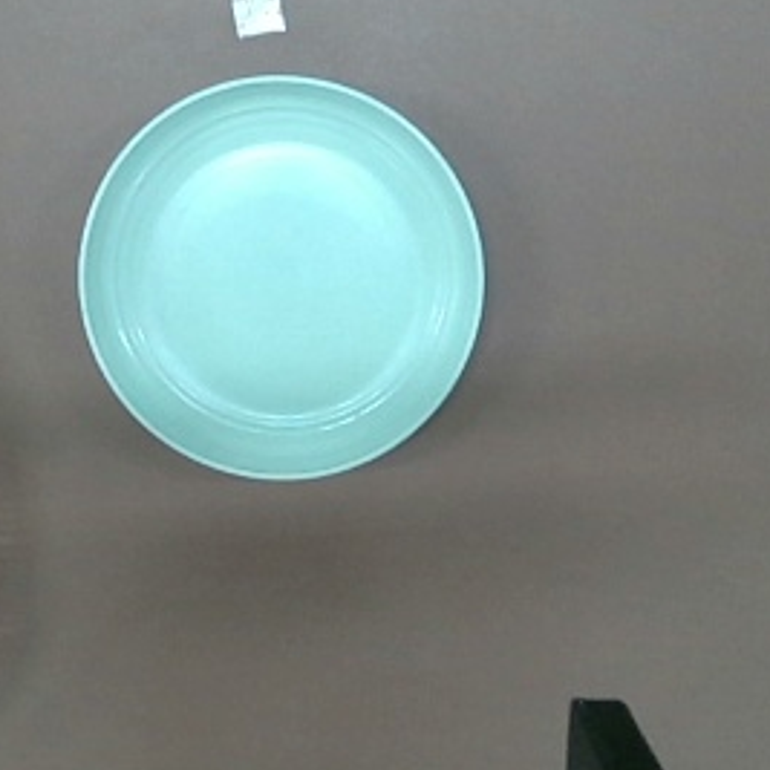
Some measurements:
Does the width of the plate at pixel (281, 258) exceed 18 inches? no
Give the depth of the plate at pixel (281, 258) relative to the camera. 22.1 inches
